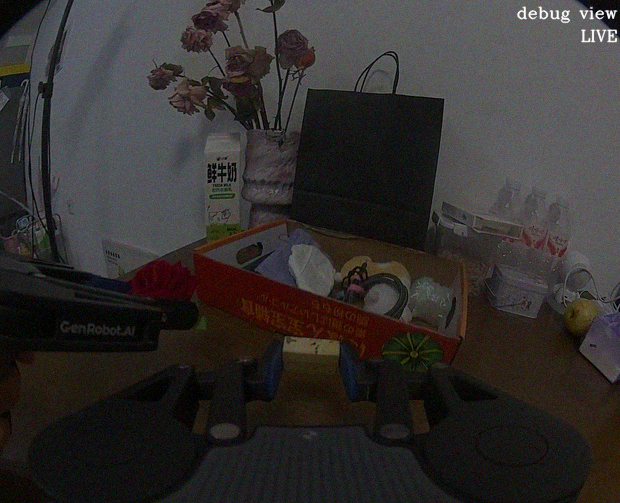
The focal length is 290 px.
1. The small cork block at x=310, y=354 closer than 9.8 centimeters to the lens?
no
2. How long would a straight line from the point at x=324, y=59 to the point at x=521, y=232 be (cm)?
54.1 centimeters
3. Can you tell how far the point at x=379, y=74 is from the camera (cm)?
47.1 centimeters
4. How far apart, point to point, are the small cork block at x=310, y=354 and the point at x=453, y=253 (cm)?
39.8 centimeters
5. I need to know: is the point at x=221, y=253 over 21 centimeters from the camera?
yes
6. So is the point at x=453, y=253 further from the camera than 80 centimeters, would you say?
no
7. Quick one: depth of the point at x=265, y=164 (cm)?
50.6 centimeters
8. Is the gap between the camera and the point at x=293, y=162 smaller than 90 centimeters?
yes
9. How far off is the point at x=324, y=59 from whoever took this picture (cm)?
49.3 centimeters
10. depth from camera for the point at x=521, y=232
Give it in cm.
43.1 centimeters
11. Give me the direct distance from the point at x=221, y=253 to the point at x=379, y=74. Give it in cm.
47.5 centimeters
